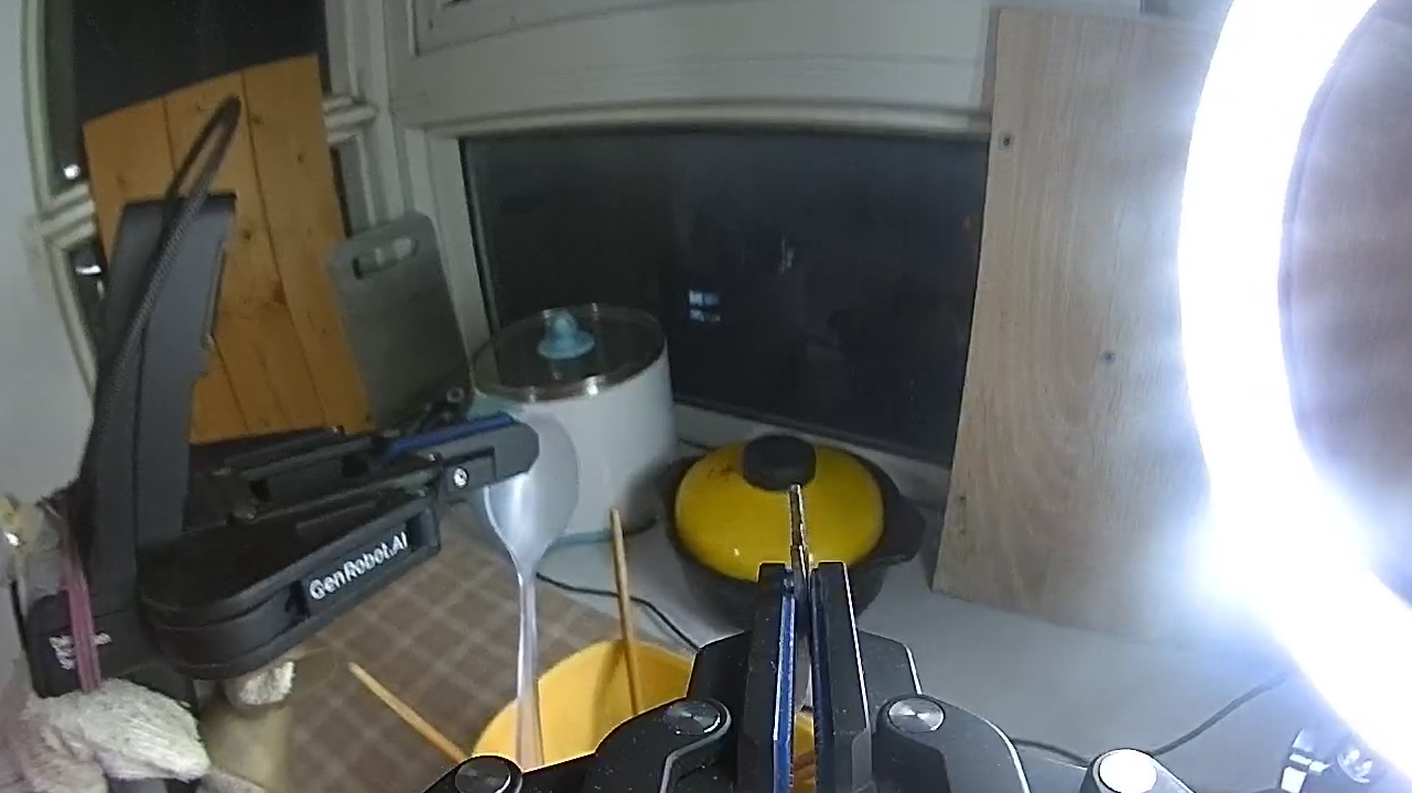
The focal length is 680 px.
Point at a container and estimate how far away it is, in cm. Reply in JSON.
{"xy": [591, 368], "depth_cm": 50.1}
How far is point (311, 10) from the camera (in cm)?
50.3
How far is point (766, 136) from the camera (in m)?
0.53
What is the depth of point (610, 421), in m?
0.50
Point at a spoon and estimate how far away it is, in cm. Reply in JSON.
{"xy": [529, 508], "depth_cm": 23.3}
